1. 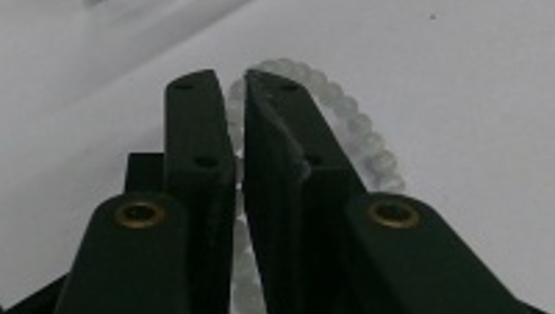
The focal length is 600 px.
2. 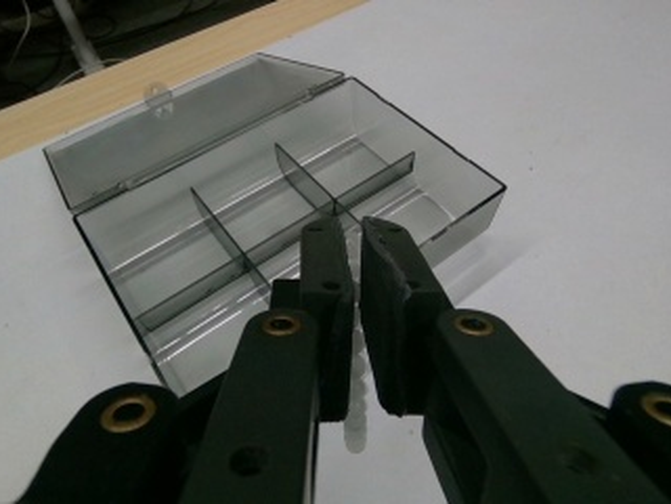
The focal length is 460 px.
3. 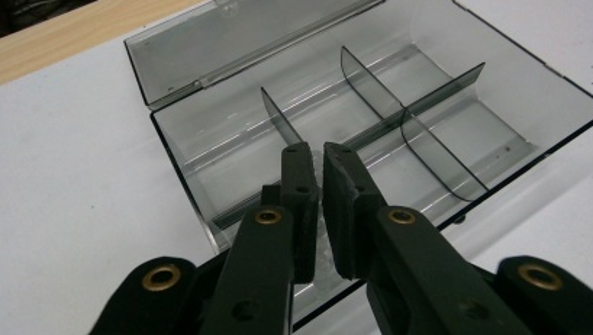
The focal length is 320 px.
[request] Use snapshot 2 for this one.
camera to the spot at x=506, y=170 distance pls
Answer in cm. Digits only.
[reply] 29.4
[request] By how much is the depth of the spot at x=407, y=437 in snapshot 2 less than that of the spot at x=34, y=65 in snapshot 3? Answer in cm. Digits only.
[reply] 7.4
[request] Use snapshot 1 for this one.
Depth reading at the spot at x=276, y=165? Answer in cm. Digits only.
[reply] 9.2
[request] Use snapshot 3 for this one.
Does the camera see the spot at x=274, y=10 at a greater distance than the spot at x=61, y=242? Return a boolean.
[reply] True
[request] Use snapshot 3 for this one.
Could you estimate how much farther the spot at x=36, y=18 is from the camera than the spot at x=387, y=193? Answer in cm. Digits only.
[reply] 103.0
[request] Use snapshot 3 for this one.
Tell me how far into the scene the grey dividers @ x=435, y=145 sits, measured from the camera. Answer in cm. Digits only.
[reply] 16.4
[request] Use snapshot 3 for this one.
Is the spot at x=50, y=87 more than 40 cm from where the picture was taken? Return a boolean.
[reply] False
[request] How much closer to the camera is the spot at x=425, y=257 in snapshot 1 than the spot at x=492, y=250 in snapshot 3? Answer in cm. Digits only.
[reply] 8.9
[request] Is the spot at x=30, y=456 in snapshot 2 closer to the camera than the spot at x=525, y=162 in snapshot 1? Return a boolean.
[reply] False
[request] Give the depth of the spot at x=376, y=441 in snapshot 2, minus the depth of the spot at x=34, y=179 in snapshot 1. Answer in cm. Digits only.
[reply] 5.5
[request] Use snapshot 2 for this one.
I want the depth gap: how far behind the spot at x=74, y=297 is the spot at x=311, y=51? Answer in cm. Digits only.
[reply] 13.3
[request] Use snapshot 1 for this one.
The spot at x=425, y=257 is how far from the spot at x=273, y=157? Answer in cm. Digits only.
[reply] 3.1
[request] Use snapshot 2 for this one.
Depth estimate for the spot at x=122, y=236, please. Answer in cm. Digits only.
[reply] 26.2
